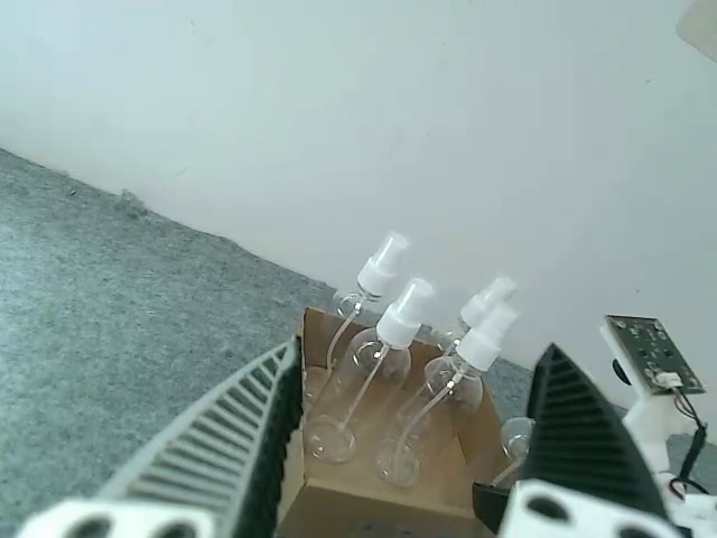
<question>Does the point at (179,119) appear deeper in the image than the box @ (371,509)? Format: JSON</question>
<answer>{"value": true}</answer>
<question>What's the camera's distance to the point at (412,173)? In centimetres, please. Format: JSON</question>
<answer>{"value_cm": 48.9}</answer>
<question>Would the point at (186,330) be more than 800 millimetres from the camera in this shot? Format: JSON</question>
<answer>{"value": false}</answer>
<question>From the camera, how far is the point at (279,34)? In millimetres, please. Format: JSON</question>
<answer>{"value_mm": 441}</answer>
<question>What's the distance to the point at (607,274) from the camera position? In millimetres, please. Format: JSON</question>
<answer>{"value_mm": 523}</answer>
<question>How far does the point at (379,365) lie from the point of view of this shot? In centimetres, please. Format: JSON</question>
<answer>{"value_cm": 31.4}</answer>
